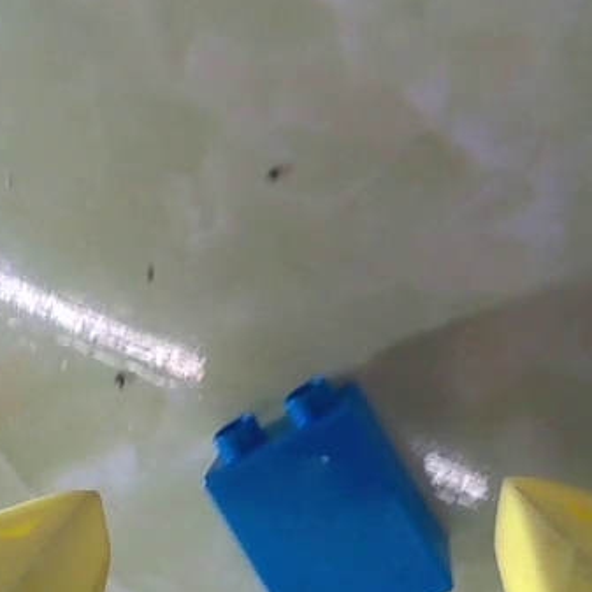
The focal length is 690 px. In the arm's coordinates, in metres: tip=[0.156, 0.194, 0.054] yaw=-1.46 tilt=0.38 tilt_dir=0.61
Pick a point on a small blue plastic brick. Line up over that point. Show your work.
Small blue plastic brick: pixel (329, 540)
Where the gripper would land: (329, 440)
Gap right in the picture: about -0.001 m
Gap up in the picture: about -0.019 m
Picture right, in the arm's axes = (cos(yaw), sin(yaw)) = (cos(-1.46), sin(-1.46)) = (0.111, -0.994)
Picture up, in the arm's axes = (-sin(yaw), cos(yaw)) = (0.994, 0.111)
Move = gap right * picture right + gap up * picture up = -0.001 * (0.111, -0.994) + (-0.019) * (0.994, 0.111) = (-0.019, -0.001) m
Target = tip + move = (0.156, 0.194) + (-0.019, -0.001) = (0.137, 0.193) m
Distance to move = sqrt((-0.019)^2 + (-0.001)^2) = 0.019 m
Lined up to begin with (within 0.02 m)? 0.019 < 0.02, so yes
